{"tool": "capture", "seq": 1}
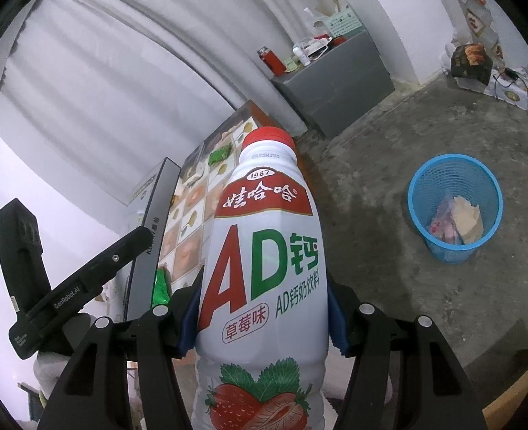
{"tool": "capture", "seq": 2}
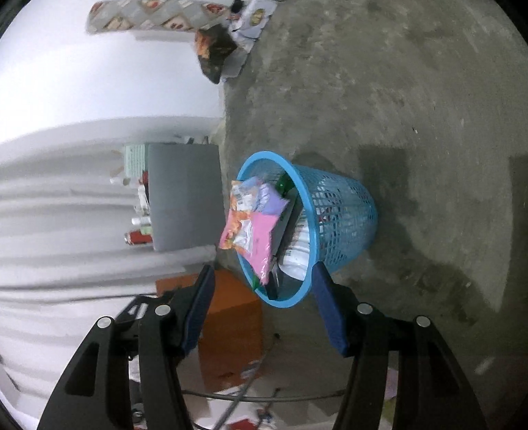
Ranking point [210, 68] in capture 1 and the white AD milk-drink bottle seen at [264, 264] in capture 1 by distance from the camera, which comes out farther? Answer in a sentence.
Point [210, 68] in capture 1 lies farther out.
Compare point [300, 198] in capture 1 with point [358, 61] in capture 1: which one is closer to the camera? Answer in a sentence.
Point [300, 198] in capture 1 is in front.
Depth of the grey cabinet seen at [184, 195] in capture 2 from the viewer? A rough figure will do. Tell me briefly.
Approximately 103 cm.
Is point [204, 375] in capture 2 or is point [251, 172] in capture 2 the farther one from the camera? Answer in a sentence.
Point [204, 375] in capture 2 is farther.
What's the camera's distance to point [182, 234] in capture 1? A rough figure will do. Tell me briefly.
40 cm from the camera.
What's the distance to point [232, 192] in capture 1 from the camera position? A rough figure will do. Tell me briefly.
Close to 11 cm.
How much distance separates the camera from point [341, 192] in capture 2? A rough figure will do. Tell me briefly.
31 cm or so.
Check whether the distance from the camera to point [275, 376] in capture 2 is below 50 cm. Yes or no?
no
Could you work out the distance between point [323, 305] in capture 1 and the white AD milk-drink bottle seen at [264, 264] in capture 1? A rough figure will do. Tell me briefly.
roughly 3 cm
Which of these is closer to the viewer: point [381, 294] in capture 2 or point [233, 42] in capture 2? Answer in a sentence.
Point [381, 294] in capture 2 is closer.
